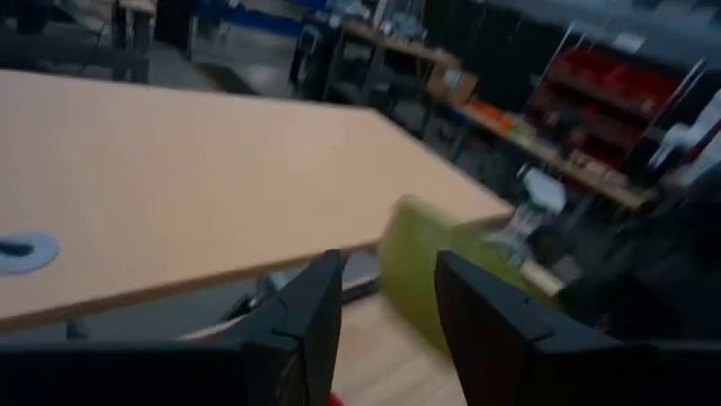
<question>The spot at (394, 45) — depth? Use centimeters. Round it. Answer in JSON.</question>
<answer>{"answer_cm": 387}</answer>
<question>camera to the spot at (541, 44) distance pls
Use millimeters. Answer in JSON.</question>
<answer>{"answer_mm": 4462}</answer>
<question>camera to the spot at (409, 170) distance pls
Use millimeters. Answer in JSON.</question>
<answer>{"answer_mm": 1168}</answer>
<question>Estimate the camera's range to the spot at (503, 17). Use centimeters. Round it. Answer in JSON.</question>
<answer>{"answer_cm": 465}</answer>
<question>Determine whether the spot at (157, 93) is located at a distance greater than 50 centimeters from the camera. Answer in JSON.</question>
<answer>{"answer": true}</answer>
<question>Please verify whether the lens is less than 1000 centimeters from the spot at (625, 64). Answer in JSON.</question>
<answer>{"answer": true}</answer>
